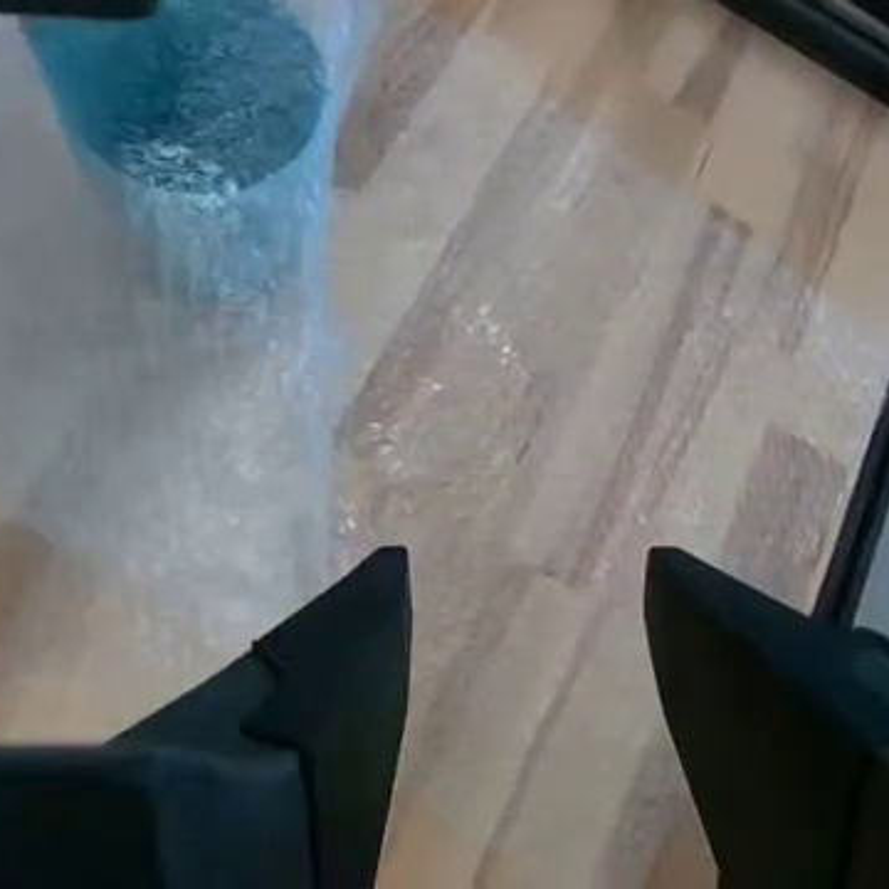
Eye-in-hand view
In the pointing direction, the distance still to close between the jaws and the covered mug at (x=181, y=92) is 15.9 cm.
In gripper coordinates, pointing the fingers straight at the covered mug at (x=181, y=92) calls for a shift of 9.4 cm to the left and 7.5 cm up.
